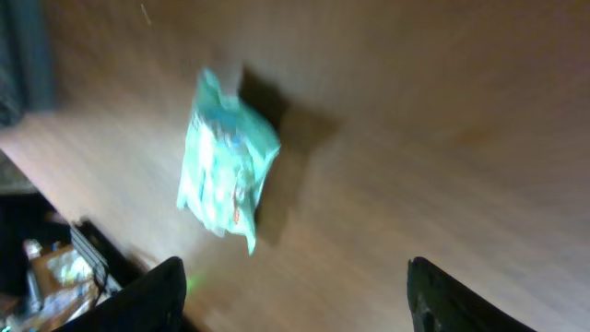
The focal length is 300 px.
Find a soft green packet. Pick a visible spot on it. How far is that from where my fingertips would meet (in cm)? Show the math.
Where the fingertips would meet: pixel (291, 274), depth: about 9.5 cm
Soft green packet: pixel (232, 147), depth: about 19.4 cm
Forward = object depth - fingertip depth = 19.4 - 9.5 = 9.9 cm
Right of the fingertips: about -3.8 cm
Down from the fingertips: about -4.6 cm
Distance = sqrt(forward^2 + right^2 + down^2) = sqrt(9.9^2 + (-3.8)^2 + (-4.6)^2) = 11.6 cm
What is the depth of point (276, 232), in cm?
24.9
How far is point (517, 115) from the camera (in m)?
0.137
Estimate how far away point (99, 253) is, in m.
0.439
